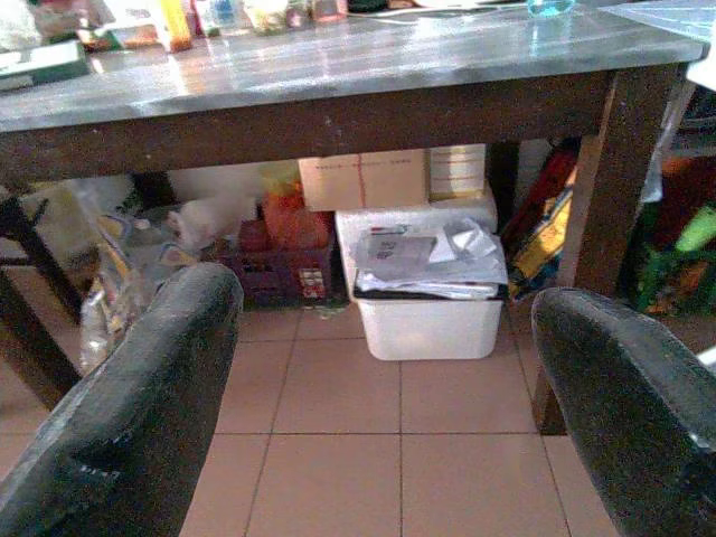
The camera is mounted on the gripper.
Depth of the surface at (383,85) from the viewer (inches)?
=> 18.9 in
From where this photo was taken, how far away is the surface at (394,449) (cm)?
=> 89.1 cm
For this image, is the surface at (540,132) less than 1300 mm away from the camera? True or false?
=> true
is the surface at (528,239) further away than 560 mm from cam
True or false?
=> true
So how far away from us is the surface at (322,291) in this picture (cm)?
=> 123.7 cm
